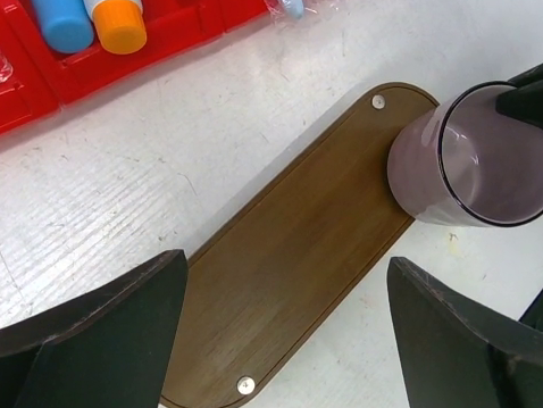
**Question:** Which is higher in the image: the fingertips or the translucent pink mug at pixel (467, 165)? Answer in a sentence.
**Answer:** The translucent pink mug at pixel (467, 165) is higher in the image.

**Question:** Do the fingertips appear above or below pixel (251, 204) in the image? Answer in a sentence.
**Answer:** In the image, the fingertips are below pixel (251, 204).

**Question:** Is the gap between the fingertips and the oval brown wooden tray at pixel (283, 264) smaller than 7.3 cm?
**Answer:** no

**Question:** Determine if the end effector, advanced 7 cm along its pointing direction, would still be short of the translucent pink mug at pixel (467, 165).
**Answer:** yes

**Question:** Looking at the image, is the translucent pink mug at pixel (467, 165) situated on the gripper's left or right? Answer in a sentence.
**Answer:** Pretty sure it's right.

